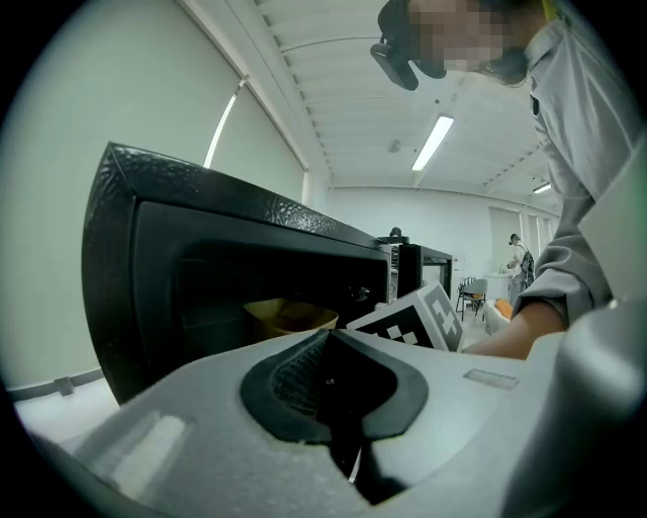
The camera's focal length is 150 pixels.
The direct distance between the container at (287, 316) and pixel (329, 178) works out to 357 cm.
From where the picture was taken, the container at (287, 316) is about 32 cm away.
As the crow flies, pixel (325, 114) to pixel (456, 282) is 419 cm.
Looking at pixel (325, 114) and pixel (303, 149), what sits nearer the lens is pixel (325, 114).
